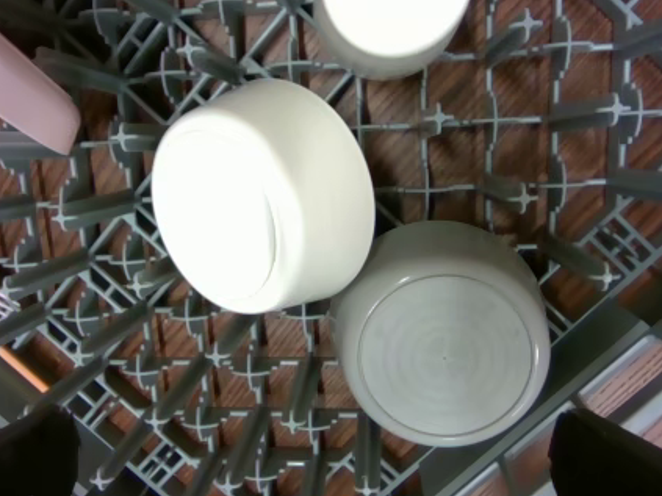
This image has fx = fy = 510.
Operator: Verify: the surface at 586,296 has smaller depth from the camera than the bowls @ 263,196.
Robot: No
Operator: Quick check: how far is the bowls @ 263,196 from the surface at 285,373? Answer in centimeters.
Robot: 17.3 cm
Operator: what depth is the surface at 315,155 at
Answer in centimeters.
Robot: 21.8 cm
Operator: Distance of the surface at 285,373 from the lens? Answer in centimeters.
Robot: 34.8 cm
Operator: Which is further into the scene, the surface at 316,332 or the surface at 546,334?
Robot: The surface at 316,332
